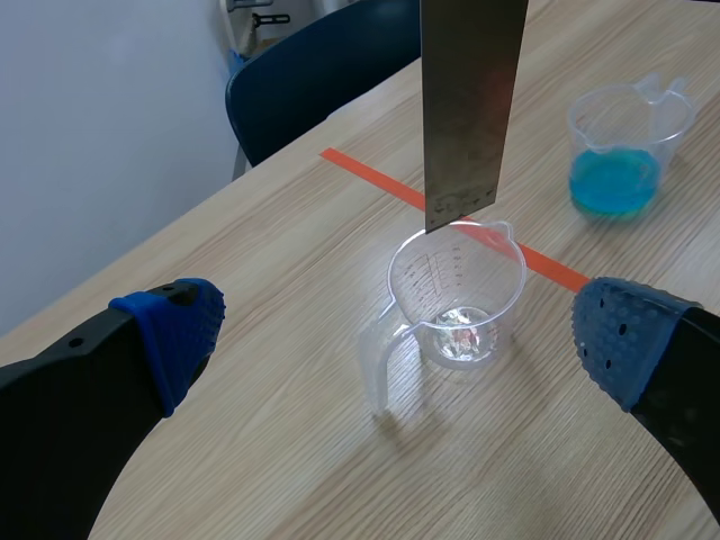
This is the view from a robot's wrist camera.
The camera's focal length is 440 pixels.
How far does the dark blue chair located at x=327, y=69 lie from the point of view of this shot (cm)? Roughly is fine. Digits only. 71
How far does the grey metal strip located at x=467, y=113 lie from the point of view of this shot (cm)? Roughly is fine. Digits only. 23
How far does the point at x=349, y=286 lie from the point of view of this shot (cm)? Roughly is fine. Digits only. 43
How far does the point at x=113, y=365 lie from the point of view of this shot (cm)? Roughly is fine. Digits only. 8
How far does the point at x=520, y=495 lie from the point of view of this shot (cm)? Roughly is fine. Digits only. 28
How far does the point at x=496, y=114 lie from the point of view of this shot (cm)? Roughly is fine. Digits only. 24
